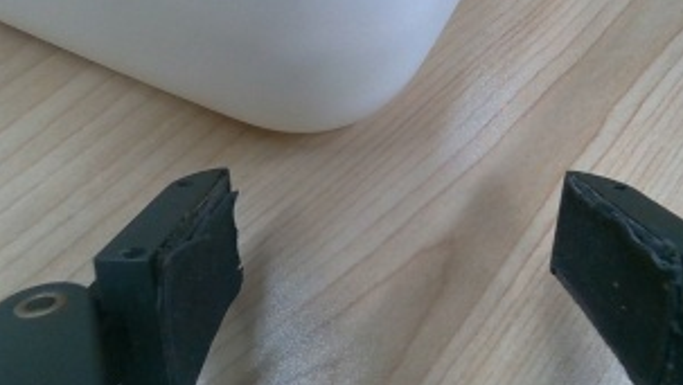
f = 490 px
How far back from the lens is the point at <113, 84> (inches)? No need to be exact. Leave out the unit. 5
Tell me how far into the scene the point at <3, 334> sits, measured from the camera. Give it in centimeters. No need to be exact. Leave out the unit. 6
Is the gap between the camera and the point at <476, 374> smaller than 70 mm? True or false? false
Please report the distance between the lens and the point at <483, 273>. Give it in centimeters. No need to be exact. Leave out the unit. 12
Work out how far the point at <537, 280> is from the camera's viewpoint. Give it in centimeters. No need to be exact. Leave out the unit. 12
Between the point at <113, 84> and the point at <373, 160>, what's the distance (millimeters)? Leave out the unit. 75
